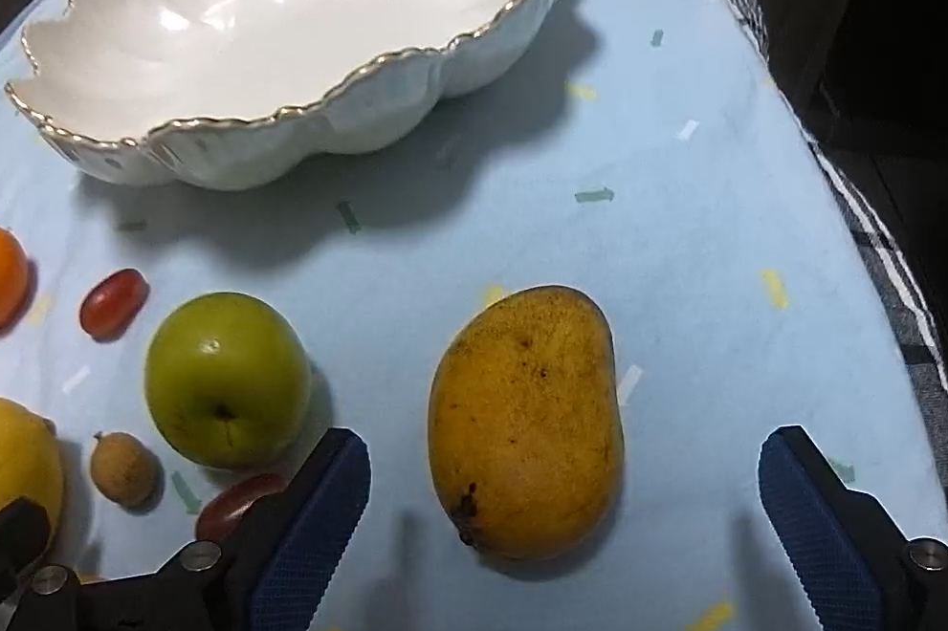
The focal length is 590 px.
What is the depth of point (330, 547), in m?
0.090
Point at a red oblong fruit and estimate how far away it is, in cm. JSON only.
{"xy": [121, 293], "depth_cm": 16.6}
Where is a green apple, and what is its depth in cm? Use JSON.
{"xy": [228, 372], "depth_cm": 12.3}
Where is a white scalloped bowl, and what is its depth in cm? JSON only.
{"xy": [275, 27], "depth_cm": 27.2}
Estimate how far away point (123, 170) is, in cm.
16.0
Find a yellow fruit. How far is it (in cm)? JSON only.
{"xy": [525, 436], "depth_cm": 12.5}
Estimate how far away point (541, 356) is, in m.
0.141
